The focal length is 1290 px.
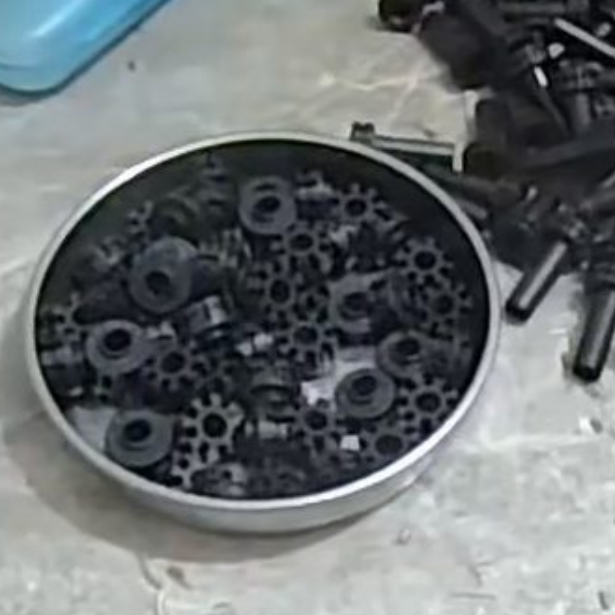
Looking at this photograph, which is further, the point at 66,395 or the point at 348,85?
the point at 348,85

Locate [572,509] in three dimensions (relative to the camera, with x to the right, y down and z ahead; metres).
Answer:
(0.079, 0.060, 0.381)

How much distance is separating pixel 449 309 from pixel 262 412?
0.07 meters

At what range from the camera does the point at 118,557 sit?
1.243 feet

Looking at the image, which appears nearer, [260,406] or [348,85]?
[260,406]

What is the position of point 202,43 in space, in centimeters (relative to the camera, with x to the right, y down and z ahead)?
(-4.1, -10.5, 51.8)

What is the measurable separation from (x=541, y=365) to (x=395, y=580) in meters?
0.09

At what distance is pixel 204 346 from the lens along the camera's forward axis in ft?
1.30

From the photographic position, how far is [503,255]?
0.44m

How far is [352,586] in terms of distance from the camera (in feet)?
1.21

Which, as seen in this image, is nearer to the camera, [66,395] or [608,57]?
[66,395]

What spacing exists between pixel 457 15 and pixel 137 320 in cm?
18.7

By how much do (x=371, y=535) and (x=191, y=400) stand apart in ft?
0.22

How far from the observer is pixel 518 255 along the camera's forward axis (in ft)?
1.44

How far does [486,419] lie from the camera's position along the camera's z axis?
0.40m

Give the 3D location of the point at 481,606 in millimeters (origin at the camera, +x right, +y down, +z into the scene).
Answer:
(49, 84, 364)

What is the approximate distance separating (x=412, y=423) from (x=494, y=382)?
0.121 feet

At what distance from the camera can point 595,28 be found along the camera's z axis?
491mm

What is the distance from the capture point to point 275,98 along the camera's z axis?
49.6cm

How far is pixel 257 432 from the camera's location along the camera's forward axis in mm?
382
